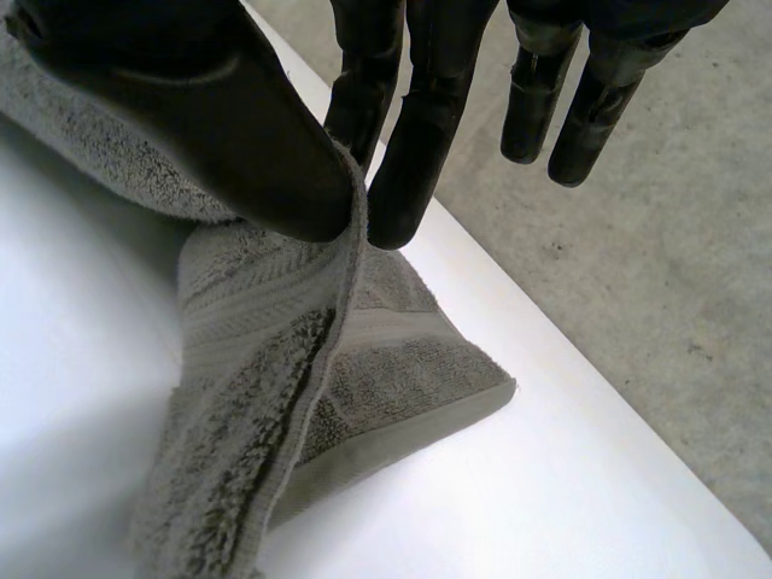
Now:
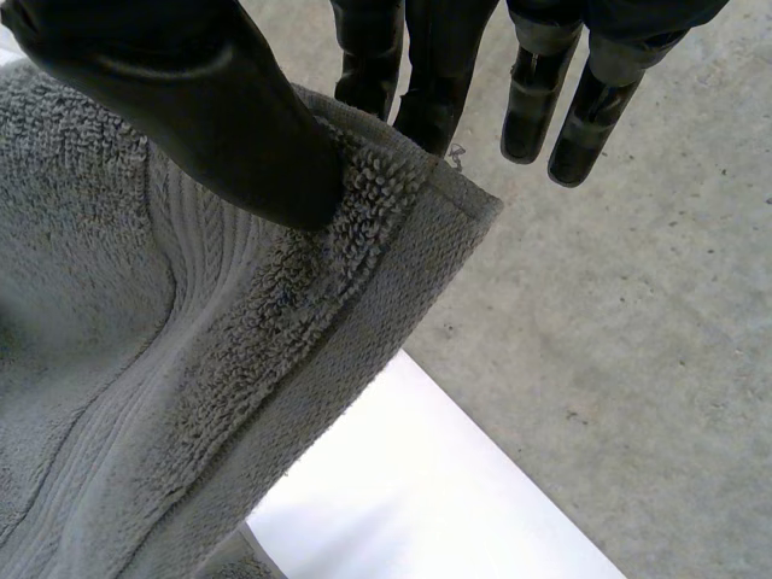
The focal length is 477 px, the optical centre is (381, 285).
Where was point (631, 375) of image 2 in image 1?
out of view
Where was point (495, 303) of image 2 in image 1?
[617, 222]
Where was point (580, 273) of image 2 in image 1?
[729, 192]
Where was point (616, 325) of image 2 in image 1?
[767, 252]
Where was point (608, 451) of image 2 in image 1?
[733, 389]
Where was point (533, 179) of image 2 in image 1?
[684, 79]
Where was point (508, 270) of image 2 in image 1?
[638, 186]
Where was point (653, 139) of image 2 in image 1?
out of view
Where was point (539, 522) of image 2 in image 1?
[653, 456]
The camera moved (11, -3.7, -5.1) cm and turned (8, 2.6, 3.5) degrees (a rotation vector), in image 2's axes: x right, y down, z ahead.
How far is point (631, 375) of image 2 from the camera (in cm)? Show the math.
Same point in image 1: out of view, so can't triangulate
Estimated depth ≈ 59.3 cm
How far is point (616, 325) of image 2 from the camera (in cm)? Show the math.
Same point in image 1: (767, 252)
Lens distortion: small
Corrected for the turn = (767, 252) rotated by (-8, -2.6, -3.5) degrees = (731, 297)
Shift in x = 731 - 616 = 115 px
Pixels from centre = 731 - 381 = 350 px
Depth = (focal length × move right - pixels from centre × move ahead) / shift = (477 × 11 - 350 × (-5.1)) / 115 = (5247 - (-1785)) / 115 = 7032 / 115 = 61.1 cm
